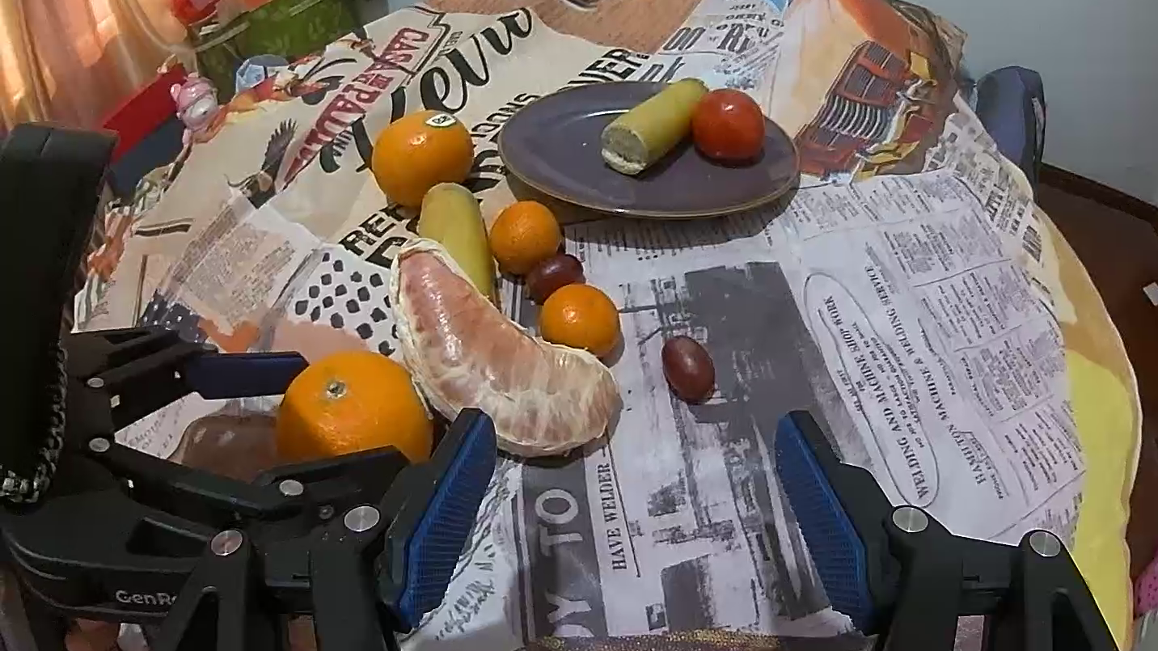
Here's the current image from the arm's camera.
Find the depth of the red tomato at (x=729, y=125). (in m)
0.298 m
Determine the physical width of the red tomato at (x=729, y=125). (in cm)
4.8 cm
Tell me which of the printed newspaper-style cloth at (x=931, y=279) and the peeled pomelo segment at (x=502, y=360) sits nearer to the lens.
The peeled pomelo segment
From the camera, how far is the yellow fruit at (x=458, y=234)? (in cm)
22.7 cm
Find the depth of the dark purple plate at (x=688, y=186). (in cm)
29.4 cm
